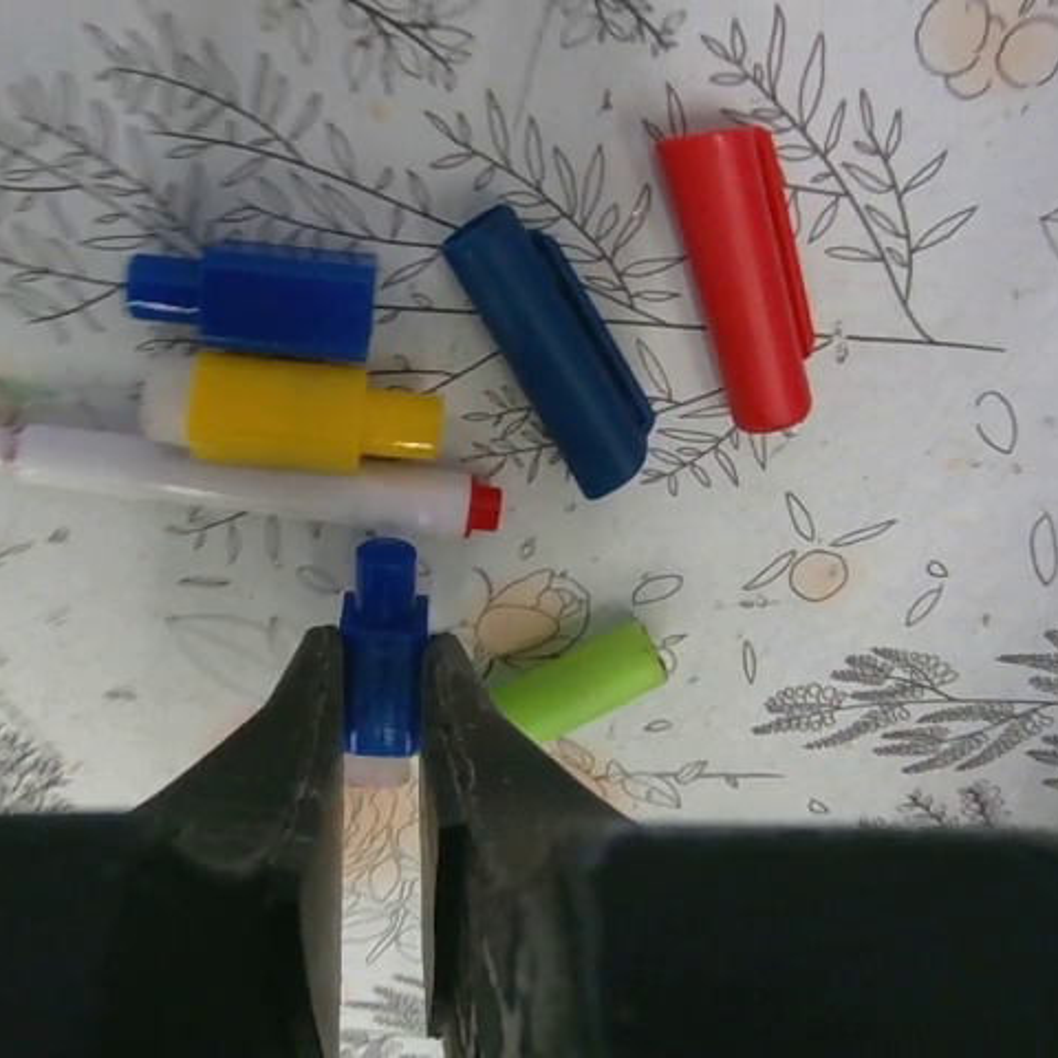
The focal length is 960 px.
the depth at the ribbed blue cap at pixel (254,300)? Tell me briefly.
The depth is 126 millimeters.
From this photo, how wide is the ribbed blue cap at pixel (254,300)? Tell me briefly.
I'd estimate 14 millimeters.
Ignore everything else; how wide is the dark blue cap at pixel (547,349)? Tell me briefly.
My estimate is 15 millimeters.
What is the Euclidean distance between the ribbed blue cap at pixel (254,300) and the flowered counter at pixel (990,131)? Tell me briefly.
It comes to 98 millimeters.
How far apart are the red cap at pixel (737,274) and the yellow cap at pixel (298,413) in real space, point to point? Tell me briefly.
Best guess: 60 millimeters.
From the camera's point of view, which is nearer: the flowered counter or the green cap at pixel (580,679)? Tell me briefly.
That would be the flowered counter.
